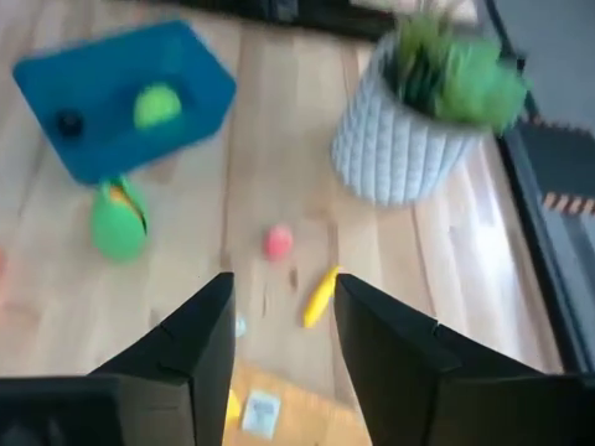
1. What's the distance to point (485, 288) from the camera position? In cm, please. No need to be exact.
45
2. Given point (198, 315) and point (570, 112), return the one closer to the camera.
point (198, 315)
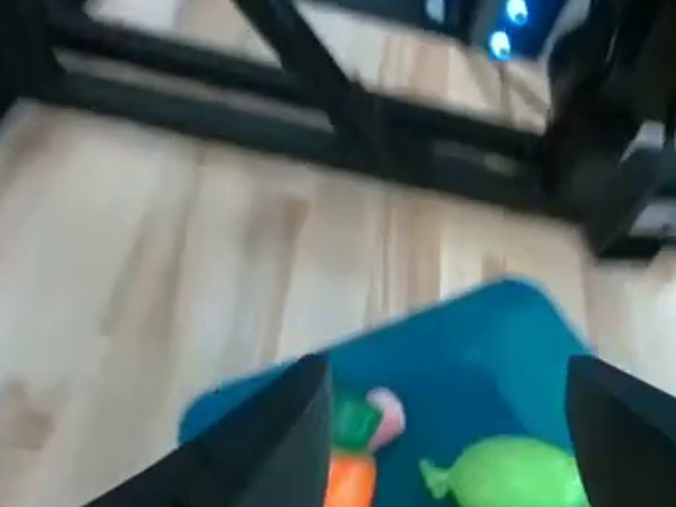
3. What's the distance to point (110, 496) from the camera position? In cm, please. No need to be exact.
6
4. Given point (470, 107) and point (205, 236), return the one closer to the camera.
point (205, 236)
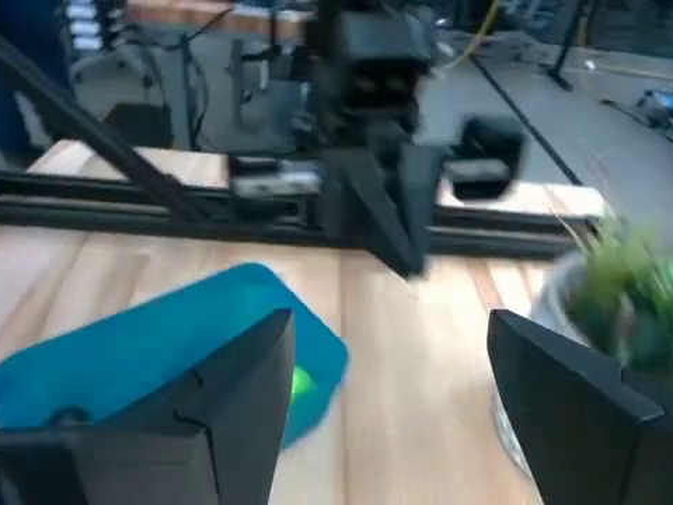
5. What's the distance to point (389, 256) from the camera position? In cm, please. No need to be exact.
25
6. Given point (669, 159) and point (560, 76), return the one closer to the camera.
point (669, 159)
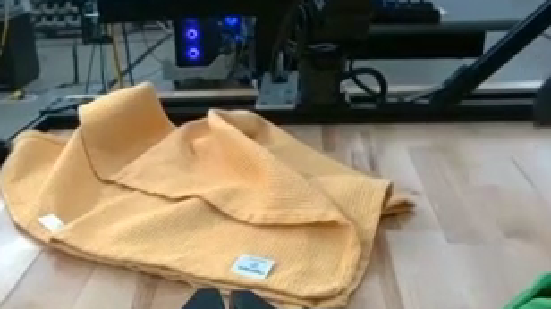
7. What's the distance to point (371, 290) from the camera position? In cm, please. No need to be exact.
41
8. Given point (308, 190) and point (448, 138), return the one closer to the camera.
point (308, 190)
